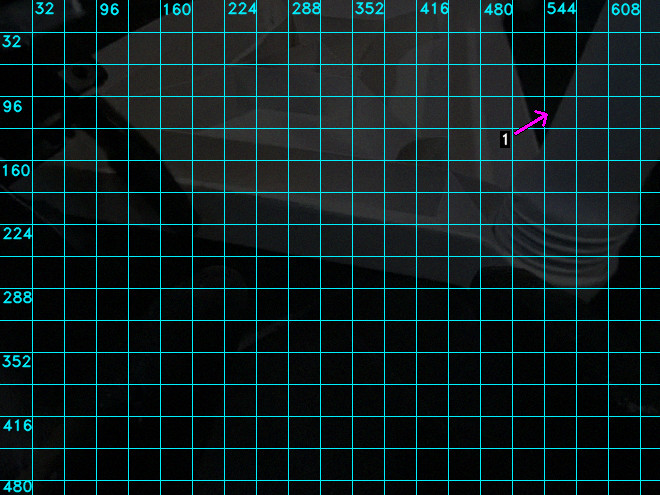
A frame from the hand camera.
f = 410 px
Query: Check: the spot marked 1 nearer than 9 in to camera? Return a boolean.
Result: False
